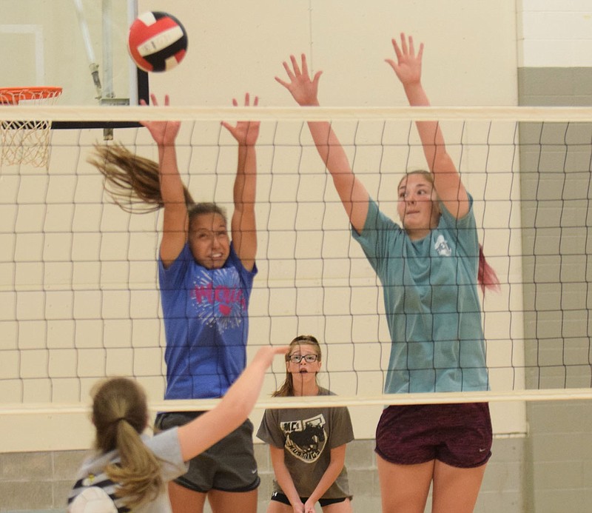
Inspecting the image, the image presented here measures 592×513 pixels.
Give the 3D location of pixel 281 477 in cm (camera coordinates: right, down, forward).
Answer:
(-7, 111, 867)

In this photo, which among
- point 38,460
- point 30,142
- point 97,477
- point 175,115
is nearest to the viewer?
point 97,477

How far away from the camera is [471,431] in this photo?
684 centimetres

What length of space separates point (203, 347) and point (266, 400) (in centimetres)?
38

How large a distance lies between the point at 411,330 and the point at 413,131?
4826 mm

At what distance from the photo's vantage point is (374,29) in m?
11.3

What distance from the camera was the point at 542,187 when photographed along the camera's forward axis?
37.5ft

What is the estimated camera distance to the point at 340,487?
8.90m

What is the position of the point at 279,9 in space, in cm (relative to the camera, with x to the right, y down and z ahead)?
(-11, -160, 1124)

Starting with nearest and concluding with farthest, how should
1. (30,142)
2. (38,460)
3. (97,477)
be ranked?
(97,477), (30,142), (38,460)

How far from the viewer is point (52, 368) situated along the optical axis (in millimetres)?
11078

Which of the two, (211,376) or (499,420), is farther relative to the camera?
(499,420)

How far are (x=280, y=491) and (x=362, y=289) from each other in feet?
9.16

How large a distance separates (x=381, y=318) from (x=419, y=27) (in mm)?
1932

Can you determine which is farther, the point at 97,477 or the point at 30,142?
the point at 30,142

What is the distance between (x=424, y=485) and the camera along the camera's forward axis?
6879 mm

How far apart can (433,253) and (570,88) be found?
4.91m

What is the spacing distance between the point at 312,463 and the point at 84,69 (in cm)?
272

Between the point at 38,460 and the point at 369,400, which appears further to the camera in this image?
the point at 38,460

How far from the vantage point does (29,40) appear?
10078mm

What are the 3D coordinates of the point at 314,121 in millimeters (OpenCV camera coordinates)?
(80, -568, 7324)

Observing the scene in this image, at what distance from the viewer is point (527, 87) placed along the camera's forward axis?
11.4 metres

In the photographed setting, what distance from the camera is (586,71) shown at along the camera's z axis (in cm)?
1148
